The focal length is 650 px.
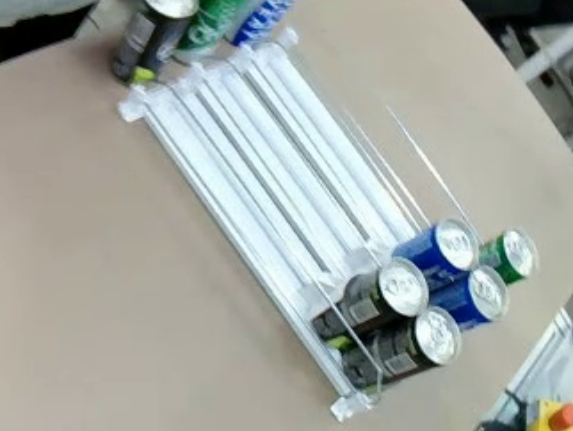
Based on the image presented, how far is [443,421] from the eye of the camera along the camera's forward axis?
0.67 meters

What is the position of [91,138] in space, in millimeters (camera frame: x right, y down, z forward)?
(-183, -76, 591)

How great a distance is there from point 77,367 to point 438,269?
0.33m

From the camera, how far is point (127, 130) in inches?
24.21

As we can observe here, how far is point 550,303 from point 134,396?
1.968ft

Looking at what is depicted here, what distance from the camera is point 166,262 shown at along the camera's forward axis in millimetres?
577

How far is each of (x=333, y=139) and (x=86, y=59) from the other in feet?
0.95

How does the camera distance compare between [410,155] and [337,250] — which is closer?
[337,250]

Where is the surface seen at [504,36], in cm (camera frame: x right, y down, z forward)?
(104.7, -86.9, 291.6)

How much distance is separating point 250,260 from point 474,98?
51.3 centimetres

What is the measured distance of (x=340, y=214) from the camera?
69.8 centimetres

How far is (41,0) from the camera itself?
0.85m

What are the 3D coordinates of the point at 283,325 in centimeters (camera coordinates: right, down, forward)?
(-0.2, 10.4, 61.3)

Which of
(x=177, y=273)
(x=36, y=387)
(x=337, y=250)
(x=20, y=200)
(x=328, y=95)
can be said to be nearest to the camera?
(x=36, y=387)

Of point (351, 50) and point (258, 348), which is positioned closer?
point (258, 348)

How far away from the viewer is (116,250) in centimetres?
55.8

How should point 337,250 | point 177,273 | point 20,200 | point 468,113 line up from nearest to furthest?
point 20,200 < point 177,273 < point 337,250 < point 468,113

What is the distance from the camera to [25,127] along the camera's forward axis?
0.56 meters

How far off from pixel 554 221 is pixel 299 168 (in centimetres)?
46.2

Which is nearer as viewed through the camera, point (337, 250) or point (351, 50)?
point (337, 250)

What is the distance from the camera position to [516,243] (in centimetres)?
62.0

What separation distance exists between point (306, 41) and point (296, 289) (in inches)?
13.47

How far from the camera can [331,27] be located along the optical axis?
0.84m
